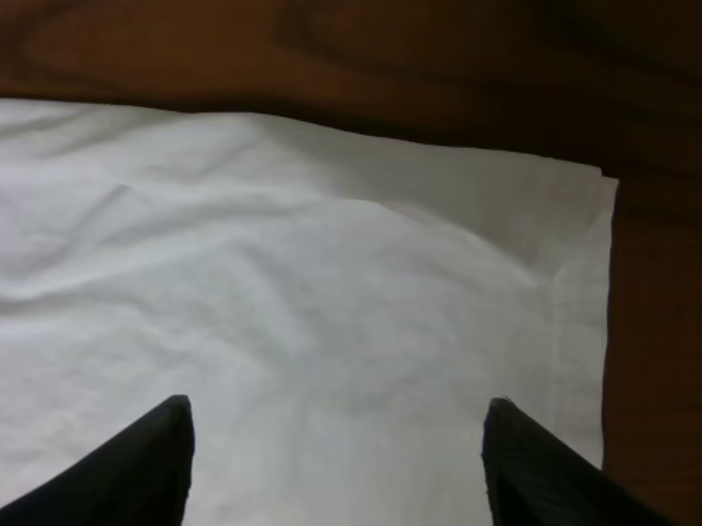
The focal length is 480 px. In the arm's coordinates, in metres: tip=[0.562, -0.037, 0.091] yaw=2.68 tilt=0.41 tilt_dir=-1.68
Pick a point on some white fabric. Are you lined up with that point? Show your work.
White fabric: pixel (335, 279)
Where the gripper would land: (375, 336)
Error right in the picture ≈ -0.017 m
Error up in the picture ≈ 0.023 m
Picture right, in the arm's axes = (cos(yaw), sin(yaw)) = (cos(2.68), sin(2.68)) = (-0.895, 0.445)
Picture up, in the arm's axes = (-sin(yaw), cos(yaw)) = (-0.445, -0.895)
Move = error right × picture right + error up × picture up = -0.017 × (-0.895, 0.445) + 0.023 × (-0.445, -0.895) = (0.005, -0.028) m
Target = tip + move = (0.562, -0.037) + (0.005, -0.028) = (0.567, -0.065) m
Distance to move = √(0.005² + (-0.028)²) = 0.028 m
Lined up (within 0.02 m)? 0.028 ≥ 0.02, so no
